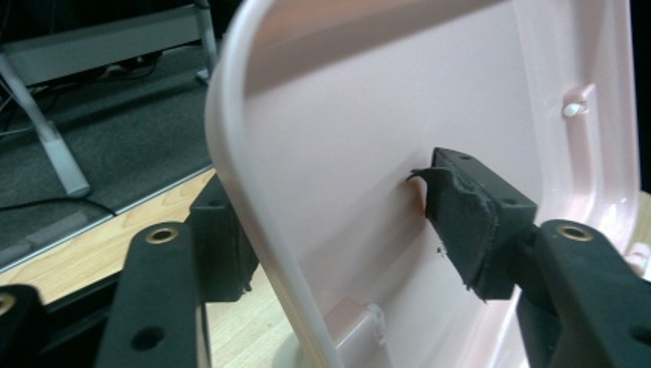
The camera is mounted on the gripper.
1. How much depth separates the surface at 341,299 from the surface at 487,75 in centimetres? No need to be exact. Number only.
7
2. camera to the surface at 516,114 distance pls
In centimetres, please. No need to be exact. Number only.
19
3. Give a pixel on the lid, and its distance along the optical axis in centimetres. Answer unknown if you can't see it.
399,138, 13cm
